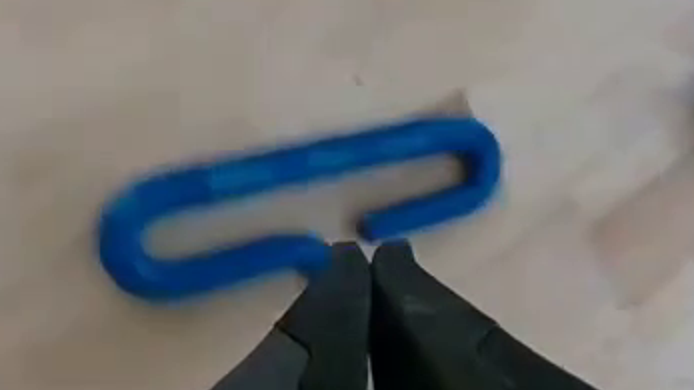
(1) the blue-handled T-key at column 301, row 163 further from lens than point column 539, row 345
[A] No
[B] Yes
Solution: [A] No
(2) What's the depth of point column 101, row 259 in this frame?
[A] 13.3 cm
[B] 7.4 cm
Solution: [A] 13.3 cm
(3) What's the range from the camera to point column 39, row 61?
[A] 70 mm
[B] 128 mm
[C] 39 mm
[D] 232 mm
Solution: [B] 128 mm
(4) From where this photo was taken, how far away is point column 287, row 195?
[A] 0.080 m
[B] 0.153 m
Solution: [B] 0.153 m
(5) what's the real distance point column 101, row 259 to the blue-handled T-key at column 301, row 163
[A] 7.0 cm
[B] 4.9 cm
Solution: [B] 4.9 cm
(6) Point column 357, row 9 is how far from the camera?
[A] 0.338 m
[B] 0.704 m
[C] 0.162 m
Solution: [C] 0.162 m
